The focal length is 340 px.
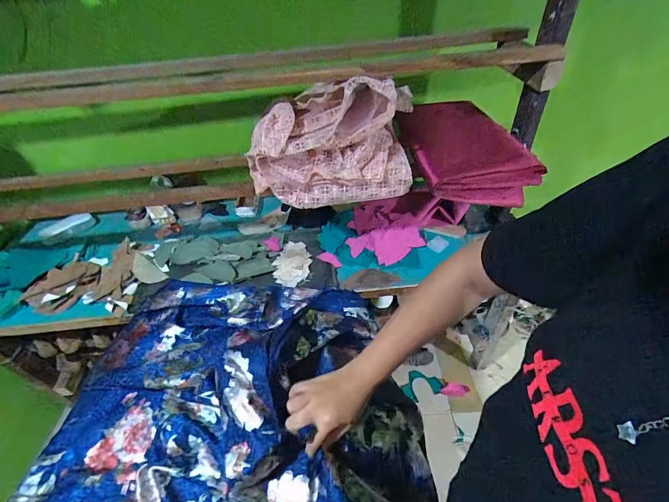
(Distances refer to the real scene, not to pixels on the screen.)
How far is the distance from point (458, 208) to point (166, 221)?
0.874 metres

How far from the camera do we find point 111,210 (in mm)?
1036

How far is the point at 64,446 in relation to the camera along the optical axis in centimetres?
54.7

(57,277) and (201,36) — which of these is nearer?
(201,36)

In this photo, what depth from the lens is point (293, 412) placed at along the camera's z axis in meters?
0.448

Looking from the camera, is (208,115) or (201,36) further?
(208,115)

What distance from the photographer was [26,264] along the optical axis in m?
0.970

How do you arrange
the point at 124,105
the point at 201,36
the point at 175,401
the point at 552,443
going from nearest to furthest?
the point at 552,443
the point at 175,401
the point at 201,36
the point at 124,105

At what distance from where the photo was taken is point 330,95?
627 mm

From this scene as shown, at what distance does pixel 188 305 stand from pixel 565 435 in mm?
644

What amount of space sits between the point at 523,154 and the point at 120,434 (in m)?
0.881

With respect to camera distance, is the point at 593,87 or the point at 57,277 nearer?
the point at 593,87

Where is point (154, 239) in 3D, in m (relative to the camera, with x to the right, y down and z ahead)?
(-0.546, -0.035, 1.037)

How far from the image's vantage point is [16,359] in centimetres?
100.6

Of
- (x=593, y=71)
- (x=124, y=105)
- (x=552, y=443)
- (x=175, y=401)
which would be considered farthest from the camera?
(x=124, y=105)

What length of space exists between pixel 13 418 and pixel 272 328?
1023 mm

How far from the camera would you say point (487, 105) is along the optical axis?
1002 mm

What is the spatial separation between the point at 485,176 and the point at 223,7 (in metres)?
0.618

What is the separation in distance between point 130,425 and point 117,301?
0.388 metres

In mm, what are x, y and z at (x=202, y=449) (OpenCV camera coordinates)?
(-194, 291, 501)

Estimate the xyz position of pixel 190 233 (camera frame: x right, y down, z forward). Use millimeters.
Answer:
(-438, -53, 1041)

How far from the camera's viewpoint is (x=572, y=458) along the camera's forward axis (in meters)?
0.190

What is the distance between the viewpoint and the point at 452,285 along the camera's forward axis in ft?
1.342
